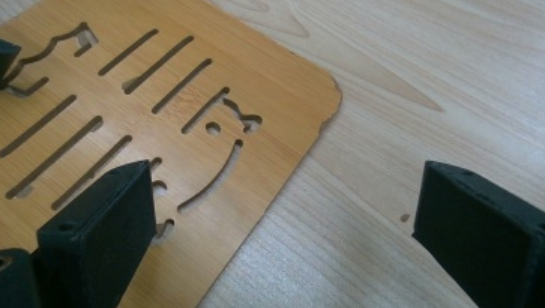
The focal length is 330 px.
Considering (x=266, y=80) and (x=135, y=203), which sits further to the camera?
(x=266, y=80)

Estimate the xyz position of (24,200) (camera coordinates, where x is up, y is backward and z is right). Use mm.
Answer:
(-16, -109, -87)

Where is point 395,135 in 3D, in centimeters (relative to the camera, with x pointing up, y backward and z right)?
(0.8, -14.3, 5.3)

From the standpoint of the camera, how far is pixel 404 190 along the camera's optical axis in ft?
0.432

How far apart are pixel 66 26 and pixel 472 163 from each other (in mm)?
188

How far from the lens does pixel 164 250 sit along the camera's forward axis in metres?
0.108

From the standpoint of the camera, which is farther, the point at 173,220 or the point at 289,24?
the point at 289,24

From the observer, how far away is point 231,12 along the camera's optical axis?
0.163 meters

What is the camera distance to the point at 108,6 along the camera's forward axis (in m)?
0.150

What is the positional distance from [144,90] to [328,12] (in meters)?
0.102

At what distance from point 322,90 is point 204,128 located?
0.176 ft

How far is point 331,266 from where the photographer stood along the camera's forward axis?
4.51 inches

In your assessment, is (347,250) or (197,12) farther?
(197,12)

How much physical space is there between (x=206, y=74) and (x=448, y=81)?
115mm

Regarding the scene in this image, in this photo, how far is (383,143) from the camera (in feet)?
0.460

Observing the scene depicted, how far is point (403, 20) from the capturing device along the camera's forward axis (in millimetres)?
177

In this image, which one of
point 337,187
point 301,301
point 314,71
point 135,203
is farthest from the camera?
point 314,71

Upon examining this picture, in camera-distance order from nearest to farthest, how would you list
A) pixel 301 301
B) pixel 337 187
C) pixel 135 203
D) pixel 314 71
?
pixel 135 203 < pixel 301 301 < pixel 337 187 < pixel 314 71

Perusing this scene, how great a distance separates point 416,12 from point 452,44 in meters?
0.026

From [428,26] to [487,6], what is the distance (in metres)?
0.045

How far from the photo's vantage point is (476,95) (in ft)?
0.525

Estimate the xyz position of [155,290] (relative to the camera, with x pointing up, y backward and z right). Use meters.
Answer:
(-0.044, -0.102, -0.038)

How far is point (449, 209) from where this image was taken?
0.083m
